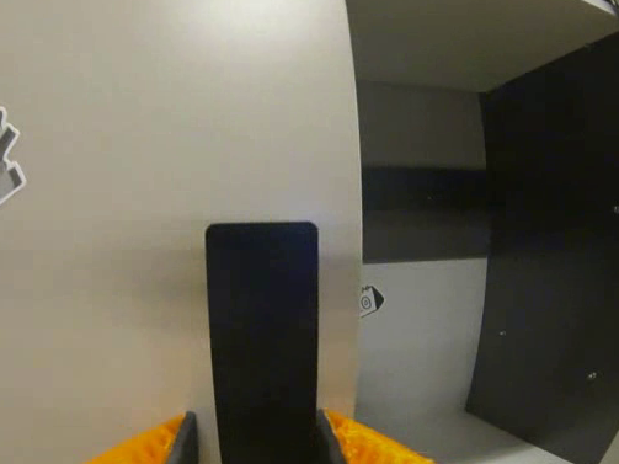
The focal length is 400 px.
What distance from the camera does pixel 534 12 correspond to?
22.9 cm

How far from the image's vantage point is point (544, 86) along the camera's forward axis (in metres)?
0.322

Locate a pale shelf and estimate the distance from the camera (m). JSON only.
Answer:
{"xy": [454, 6], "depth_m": 0.246}

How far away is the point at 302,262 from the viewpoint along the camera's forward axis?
127 mm

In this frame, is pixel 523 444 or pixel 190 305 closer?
pixel 190 305

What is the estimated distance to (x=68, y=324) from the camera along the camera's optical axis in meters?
0.125

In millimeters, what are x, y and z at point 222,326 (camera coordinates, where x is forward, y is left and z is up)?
(119, 27, -34)

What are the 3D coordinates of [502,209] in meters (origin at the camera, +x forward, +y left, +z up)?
(0.420, -0.226, 0.030)

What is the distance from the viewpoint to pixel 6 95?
0.390 feet

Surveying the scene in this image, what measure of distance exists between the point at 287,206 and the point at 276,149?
0.076ft

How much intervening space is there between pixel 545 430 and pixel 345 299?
0.337m

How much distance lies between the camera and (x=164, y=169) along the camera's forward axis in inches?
5.12

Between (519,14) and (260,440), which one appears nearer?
(260,440)

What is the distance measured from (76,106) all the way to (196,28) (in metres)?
0.058

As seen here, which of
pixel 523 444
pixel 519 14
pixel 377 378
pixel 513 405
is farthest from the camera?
pixel 377 378

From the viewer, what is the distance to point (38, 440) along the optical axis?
12.3 centimetres

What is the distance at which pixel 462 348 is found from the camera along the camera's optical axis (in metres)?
0.462

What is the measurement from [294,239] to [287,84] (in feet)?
0.214
